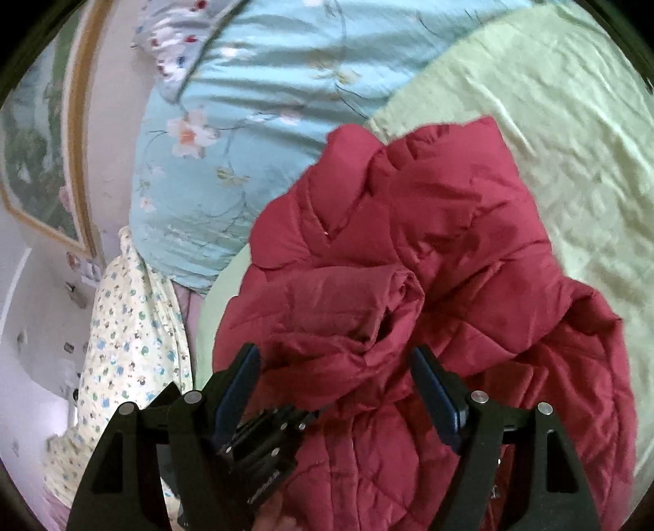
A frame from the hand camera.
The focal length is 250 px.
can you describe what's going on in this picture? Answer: a black two-fingered gripper is reaching over a puffy dark red jacket lying on a pale green sheet. there's light blue floral bedding above it and cream patterned fabric off to the left. a framed picture hangs on the wall in the upper left, and the room's view looks tilted.
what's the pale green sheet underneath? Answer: the red puffy jacket
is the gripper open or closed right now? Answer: it's open, with a wide gap between the two fingers.
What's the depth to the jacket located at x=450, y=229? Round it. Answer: 15 centimetres
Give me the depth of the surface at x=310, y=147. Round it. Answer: 37 centimetres
